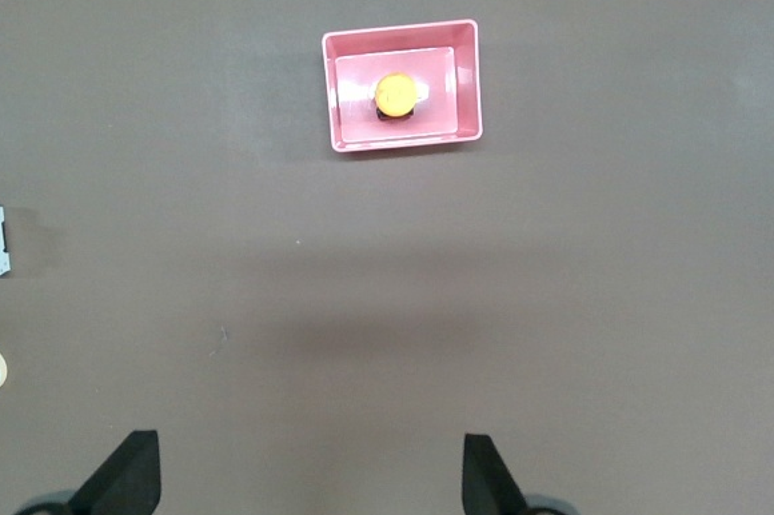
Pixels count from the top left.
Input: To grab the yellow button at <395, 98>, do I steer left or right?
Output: right
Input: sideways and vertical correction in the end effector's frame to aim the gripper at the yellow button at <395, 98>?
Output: right: 5.5 cm, up: 17.0 cm
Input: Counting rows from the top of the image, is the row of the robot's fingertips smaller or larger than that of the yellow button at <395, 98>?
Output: larger
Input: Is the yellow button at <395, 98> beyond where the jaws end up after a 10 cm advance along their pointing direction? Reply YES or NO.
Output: YES
